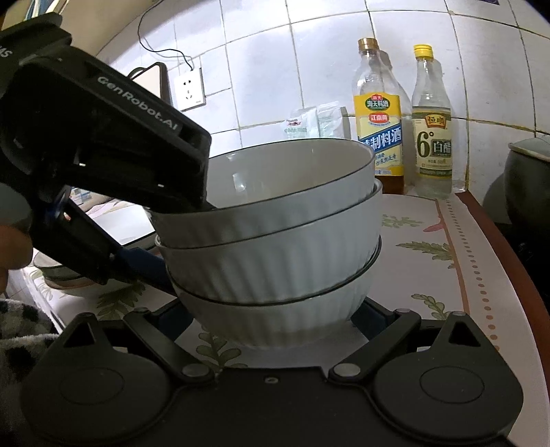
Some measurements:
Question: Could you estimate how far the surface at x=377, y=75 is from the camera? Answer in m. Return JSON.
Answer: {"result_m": 0.308}

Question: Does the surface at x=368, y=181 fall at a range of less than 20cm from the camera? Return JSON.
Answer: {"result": true}

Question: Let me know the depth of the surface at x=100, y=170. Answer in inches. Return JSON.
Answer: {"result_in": 3.0}

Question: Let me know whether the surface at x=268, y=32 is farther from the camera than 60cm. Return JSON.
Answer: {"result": false}

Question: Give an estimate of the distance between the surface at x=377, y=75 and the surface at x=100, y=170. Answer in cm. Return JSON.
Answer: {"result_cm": 39.1}

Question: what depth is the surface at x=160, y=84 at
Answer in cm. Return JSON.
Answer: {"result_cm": 51.7}

